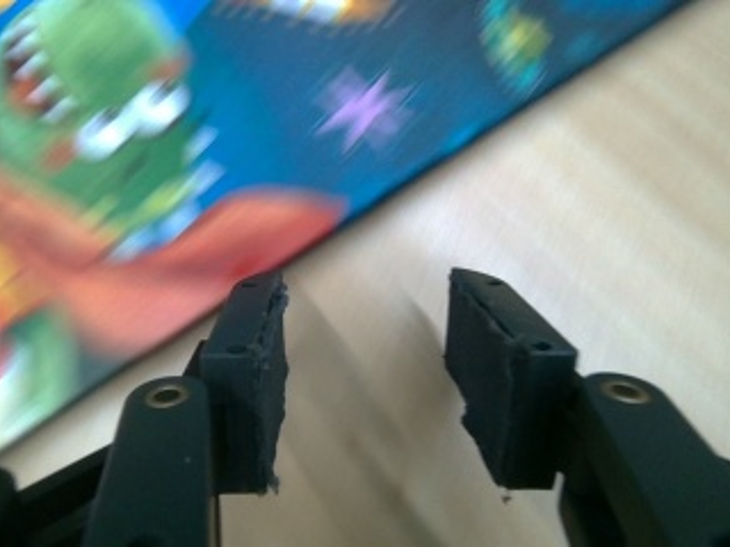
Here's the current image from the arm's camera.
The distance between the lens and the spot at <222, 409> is 68 millimeters.
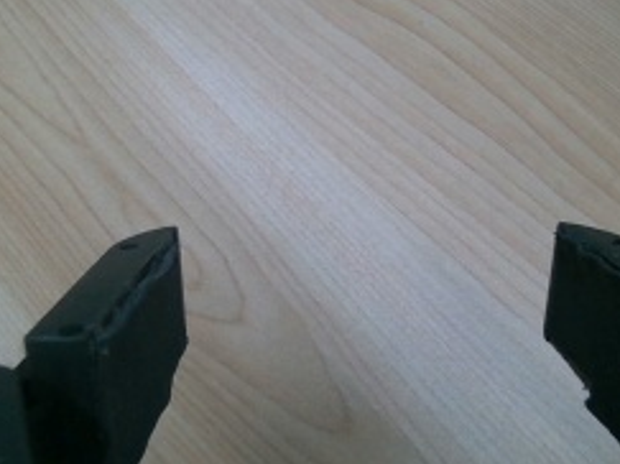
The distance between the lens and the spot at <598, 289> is 81 millimeters.
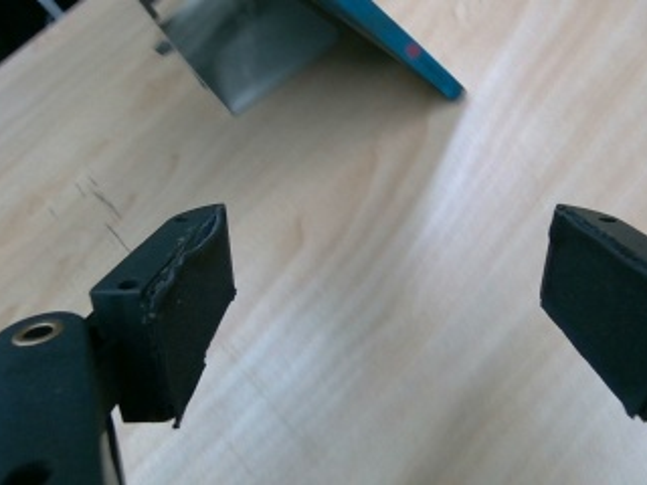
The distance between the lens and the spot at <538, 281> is 163 millimeters.
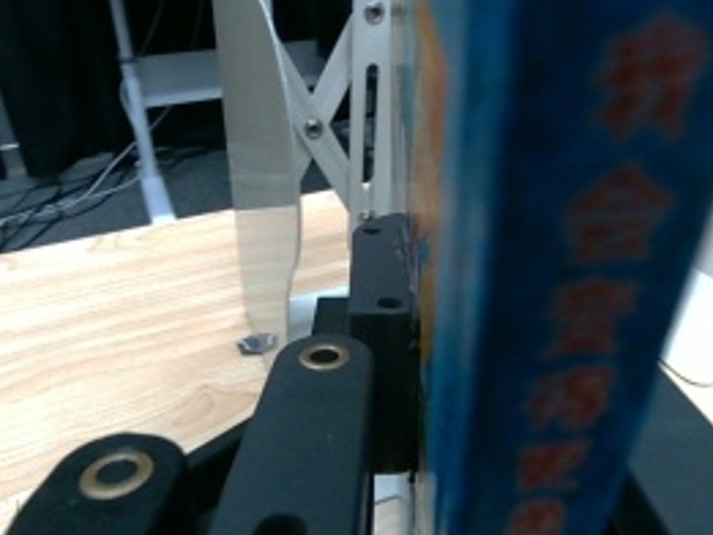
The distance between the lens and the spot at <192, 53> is 1947 millimeters.
